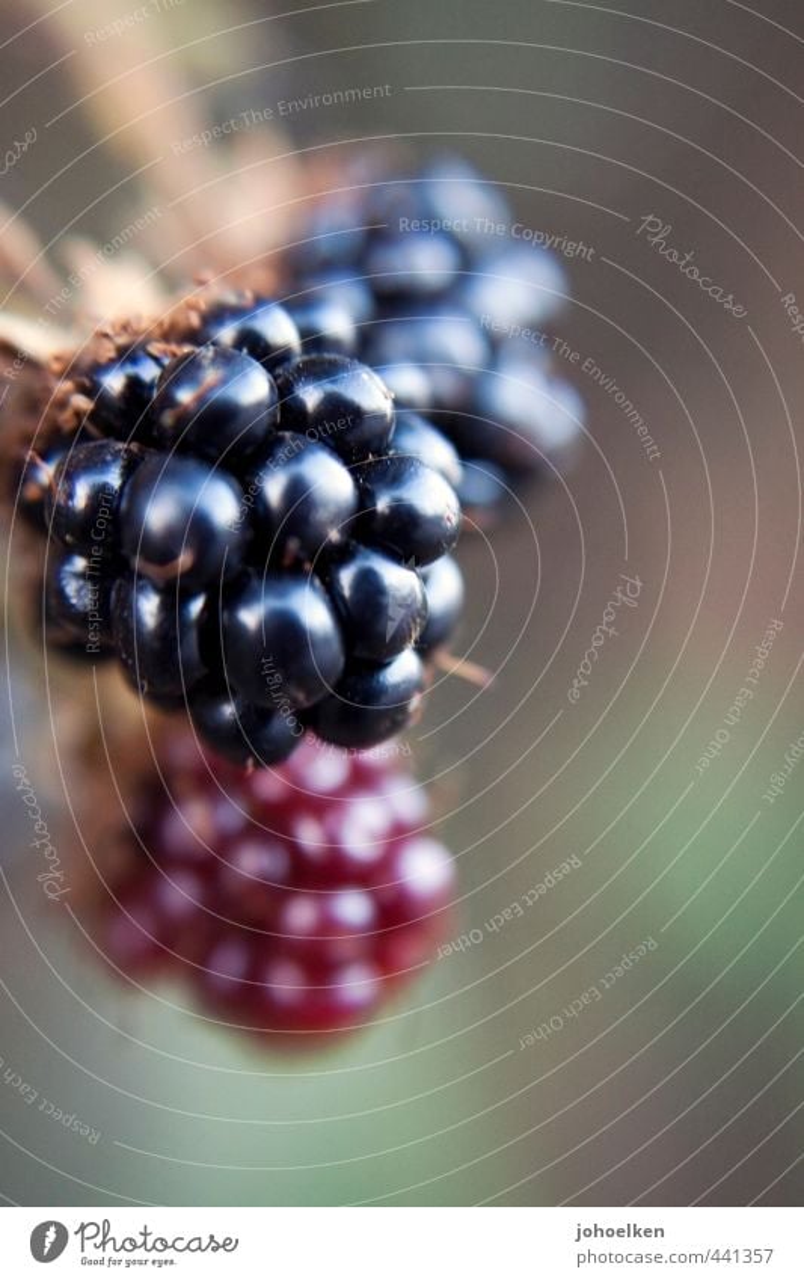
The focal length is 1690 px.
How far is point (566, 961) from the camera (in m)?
0.088
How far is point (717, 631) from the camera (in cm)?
8.8
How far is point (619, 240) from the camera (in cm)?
8.6
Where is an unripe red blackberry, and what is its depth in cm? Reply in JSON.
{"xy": [281, 889], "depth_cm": 7.7}
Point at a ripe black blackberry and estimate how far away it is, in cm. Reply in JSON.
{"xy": [246, 530], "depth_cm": 5.9}
